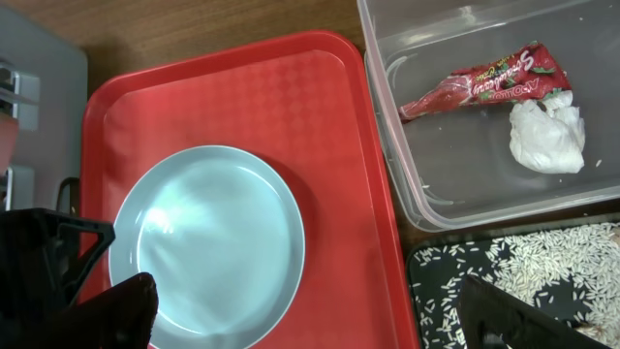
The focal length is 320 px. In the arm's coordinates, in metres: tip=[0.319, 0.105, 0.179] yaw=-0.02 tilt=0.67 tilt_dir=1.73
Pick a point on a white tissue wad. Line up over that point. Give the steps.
White tissue wad: at (547, 134)
Spot straight below the gripper: (337, 261)
Offset right in the image ~ 0.159 m
Offset up in the image ~ 0.094 m
Image right, in the arm's axes = (cos(yaw), sin(yaw)) = (cos(-0.02), sin(-0.02)) = (1.000, -0.020)
Image up, in the arm's axes = (-sin(yaw), cos(yaw)) = (0.020, 1.000)
Move = offset right * image right + offset up * image up = 0.159 * (1.000, -0.020) + 0.094 * (0.020, 1.000) = (0.161, 0.091) m
New position = tip + move = (0.319, 0.105) + (0.161, 0.091) = (0.480, 0.196) m
Distance to move = sqrt(0.161**2 + 0.091**2) = 0.185 m
Lined up before the move (within 0.02 m)? 0.185 >= 0.02, so no
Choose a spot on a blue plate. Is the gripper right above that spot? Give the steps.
Blue plate: at (209, 226)
Spot straight below the gripper: (337, 261)
Offset right in the image ~ -0.119 m
Offset up in the image ~ 0.031 m
Image right, in the arm's axes = (cos(yaw), sin(yaw)) = (cos(-0.02), sin(-0.02)) = (1.000, -0.020)
Image up, in the arm's axes = (-sin(yaw), cos(yaw)) = (0.020, 1.000)
Move = offset right * image right + offset up * image up = -0.119 * (1.000, -0.020) + 0.031 * (0.020, 1.000) = (-0.118, 0.033) m
New position = tip + move = (0.319, 0.105) + (-0.118, 0.033) = (0.201, 0.138) m
Distance to move = sqrt((-0.118)**2 + 0.033**2) = 0.123 m
Lined up (within 0.02 m)? 0.123 >= 0.02, so no
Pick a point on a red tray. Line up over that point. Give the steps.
Red tray: at (267, 97)
Spot straight below the gripper: (337, 261)
Offset right in the image ~ -0.066 m
Offset up in the image ~ 0.158 m
Image right, in the arm's axes = (cos(yaw), sin(yaw)) = (cos(-0.02), sin(-0.02)) = (1.000, -0.020)
Image up, in the arm's axes = (-sin(yaw), cos(yaw)) = (0.020, 1.000)
Move = offset right * image right + offset up * image up = -0.066 * (1.000, -0.020) + 0.158 * (0.020, 1.000) = (-0.063, 0.159) m
New position = tip + move = (0.319, 0.105) + (-0.063, 0.159) = (0.256, 0.264) m
Distance to move = sqrt((-0.063)**2 + 0.159**2) = 0.171 m
Lined up before the move (within 0.02 m)? 0.171 >= 0.02, so no
